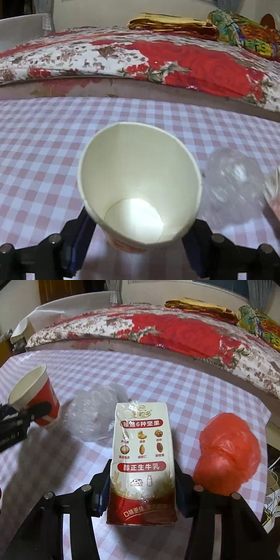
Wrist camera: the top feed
### what is distance between the cup located at (139, 191) and pixel (35, 77)
0.364 m

### what is distance between pixel (120, 157) and pixel (93, 60)
0.295 m

### what is distance between pixel (256, 217) and pixel (223, 38)
1.261 m

### what is distance between pixel (86, 18) and pixel (267, 50)
1.715 m

### Let me know the depth of pixel (93, 60).
0.337 m

### How far away from the viewer does the cup located at (139, 191) sit?
0.139 m

### Tell me the distance from the viewpoint to pixel (86, 18).
1.521 m

